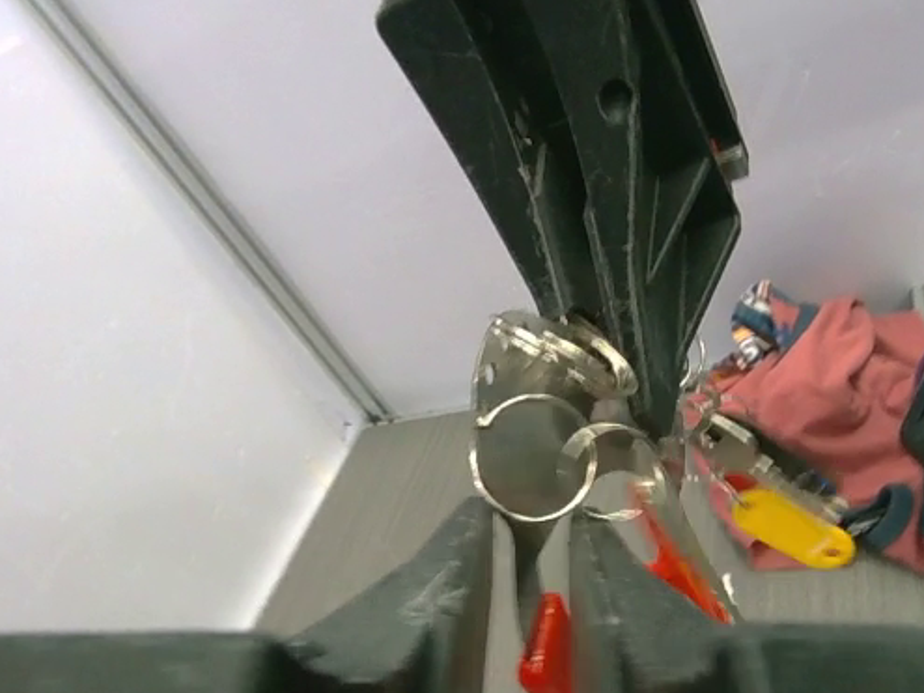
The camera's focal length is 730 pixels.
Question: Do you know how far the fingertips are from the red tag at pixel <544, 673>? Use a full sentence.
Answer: The gap between the jaw tips and the red tag at pixel <544, 673> is about 31 millimeters.

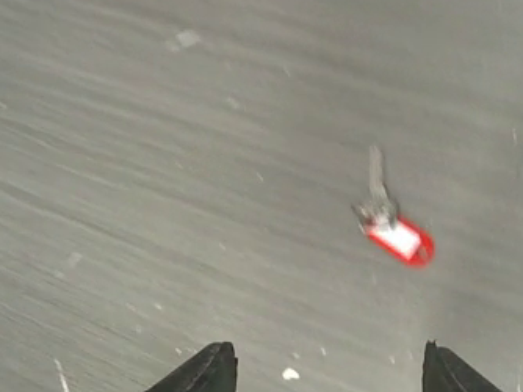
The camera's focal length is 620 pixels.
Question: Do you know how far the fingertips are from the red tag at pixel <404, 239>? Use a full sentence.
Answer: The gap between the jaw tips and the red tag at pixel <404, 239> is about 238 millimeters.

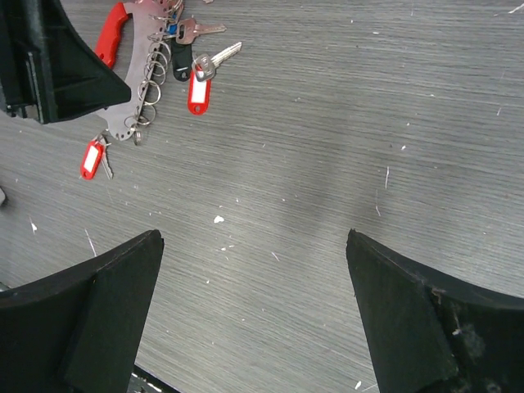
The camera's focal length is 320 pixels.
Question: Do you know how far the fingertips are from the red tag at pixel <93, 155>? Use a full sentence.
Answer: The gap between the jaw tips and the red tag at pixel <93, 155> is about 289 millimeters.

